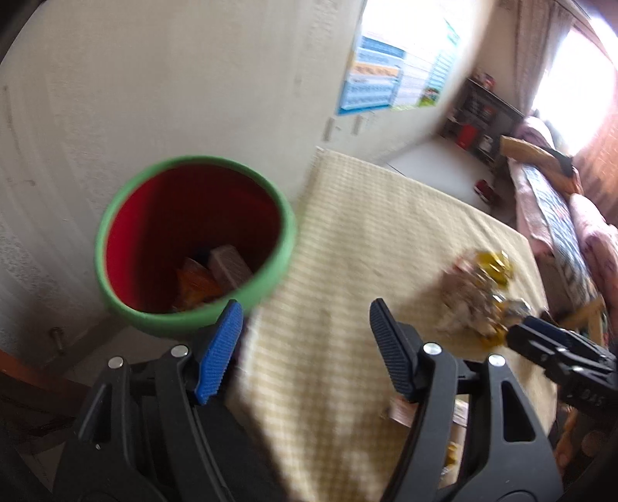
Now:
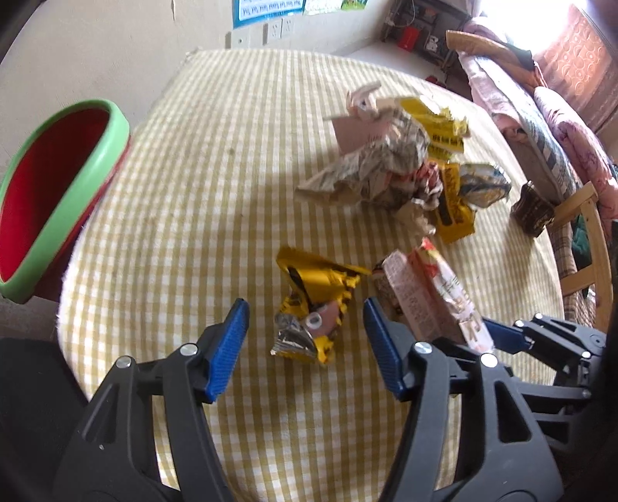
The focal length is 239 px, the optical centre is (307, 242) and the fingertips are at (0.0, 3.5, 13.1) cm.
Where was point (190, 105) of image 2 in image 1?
[340, 217]
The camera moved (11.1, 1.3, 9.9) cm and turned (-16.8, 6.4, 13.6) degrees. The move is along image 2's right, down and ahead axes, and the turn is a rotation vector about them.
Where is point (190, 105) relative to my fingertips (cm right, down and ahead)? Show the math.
Same point in image 1: (340, 217)
Lens distortion: too large to triangulate
Depth ≈ 19.5 cm
Right of the camera ≈ -12.1 cm
Down from the camera ≈ -14.2 cm
From the fingertips = (right, down, depth) - fingertips = (-12.1, -14.2, 19.5) - (0.0, 3.5, 13.1) = (-12.1, -17.7, 6.4) cm
Between the fingers? no
